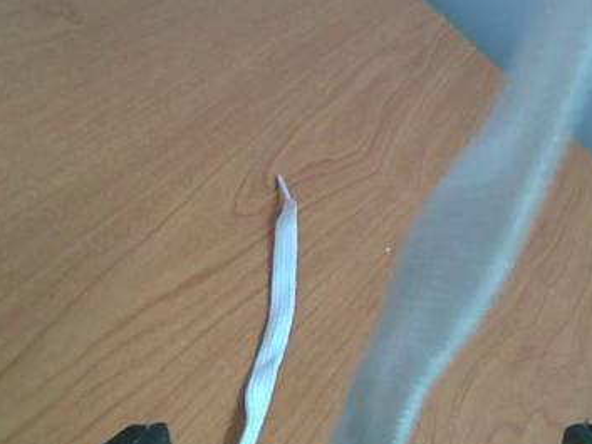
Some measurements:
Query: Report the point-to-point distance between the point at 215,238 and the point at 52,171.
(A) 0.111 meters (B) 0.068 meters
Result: B
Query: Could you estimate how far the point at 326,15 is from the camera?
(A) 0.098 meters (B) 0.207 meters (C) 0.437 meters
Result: C
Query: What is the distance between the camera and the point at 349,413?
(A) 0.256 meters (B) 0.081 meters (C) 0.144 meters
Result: A
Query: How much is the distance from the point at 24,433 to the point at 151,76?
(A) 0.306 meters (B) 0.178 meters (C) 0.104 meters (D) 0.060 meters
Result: B
